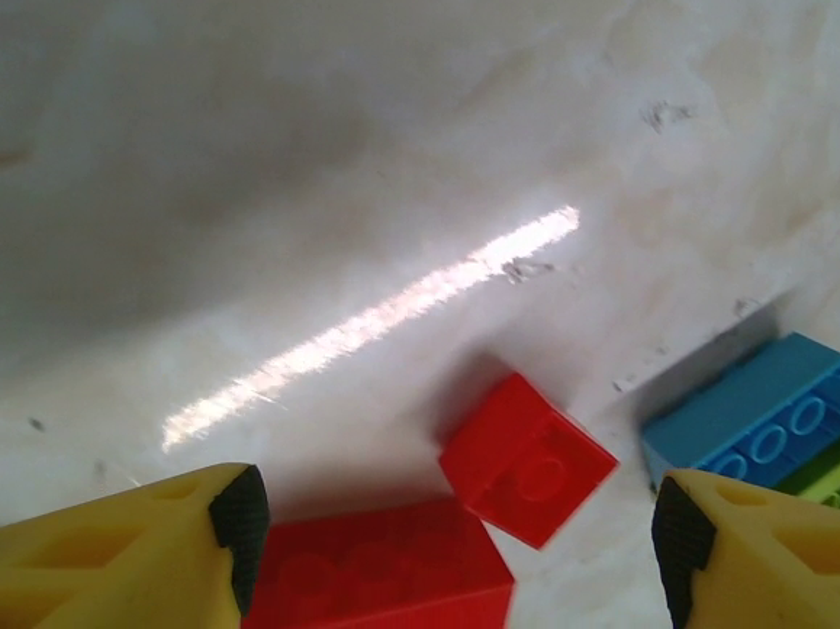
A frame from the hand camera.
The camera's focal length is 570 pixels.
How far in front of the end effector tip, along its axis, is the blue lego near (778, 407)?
Around 64 mm
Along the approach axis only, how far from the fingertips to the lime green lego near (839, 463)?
Around 67 mm
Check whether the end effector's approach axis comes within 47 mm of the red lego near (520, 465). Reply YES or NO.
YES
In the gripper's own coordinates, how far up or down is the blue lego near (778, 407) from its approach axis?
Down 32 mm
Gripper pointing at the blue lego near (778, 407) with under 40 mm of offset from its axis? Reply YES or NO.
NO
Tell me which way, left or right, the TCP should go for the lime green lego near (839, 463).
Right
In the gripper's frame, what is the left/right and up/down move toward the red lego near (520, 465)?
Right 15 mm, down 28 mm
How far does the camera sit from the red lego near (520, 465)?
Around 138 mm
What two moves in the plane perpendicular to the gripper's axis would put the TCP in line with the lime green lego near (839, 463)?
Right 120 mm, down 56 mm
